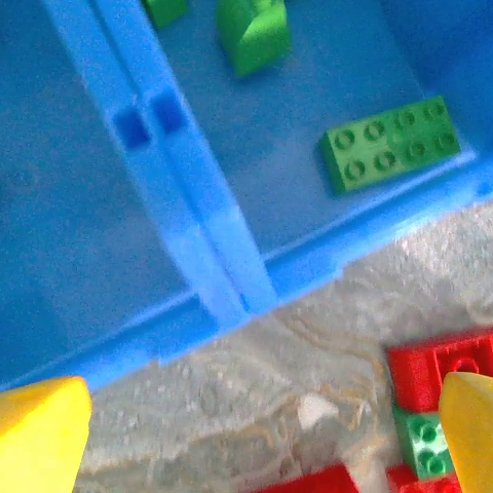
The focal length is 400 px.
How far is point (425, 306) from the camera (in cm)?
22.2
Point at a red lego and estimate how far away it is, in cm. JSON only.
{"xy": [420, 365], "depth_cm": 20.1}
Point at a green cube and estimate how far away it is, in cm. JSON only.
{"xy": [424, 451], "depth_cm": 19.9}
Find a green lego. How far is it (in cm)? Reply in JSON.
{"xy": [383, 146], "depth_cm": 20.0}
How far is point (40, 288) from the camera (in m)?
0.208
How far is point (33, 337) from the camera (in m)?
0.206
